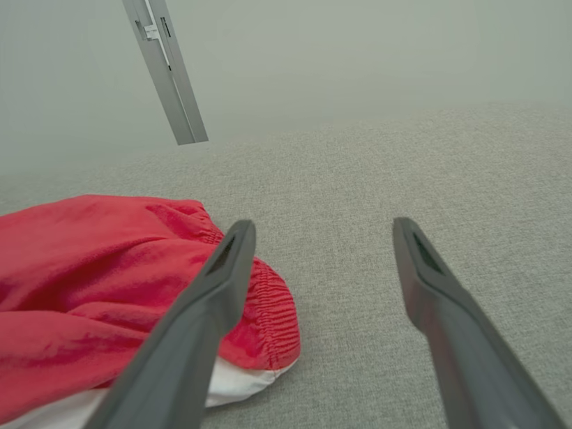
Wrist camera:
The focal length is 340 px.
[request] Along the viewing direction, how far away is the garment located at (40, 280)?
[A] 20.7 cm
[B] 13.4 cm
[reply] A
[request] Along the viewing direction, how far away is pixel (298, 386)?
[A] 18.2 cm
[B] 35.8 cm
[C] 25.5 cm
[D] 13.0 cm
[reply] A
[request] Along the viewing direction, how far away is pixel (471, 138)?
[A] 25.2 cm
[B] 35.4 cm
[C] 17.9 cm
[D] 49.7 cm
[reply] B
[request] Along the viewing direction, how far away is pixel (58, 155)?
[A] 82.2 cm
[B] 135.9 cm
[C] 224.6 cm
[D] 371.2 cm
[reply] A
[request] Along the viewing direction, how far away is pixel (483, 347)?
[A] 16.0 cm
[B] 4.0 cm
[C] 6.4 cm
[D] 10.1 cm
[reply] C
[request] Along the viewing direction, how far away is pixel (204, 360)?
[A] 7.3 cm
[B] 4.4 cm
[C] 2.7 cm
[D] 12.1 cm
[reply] A
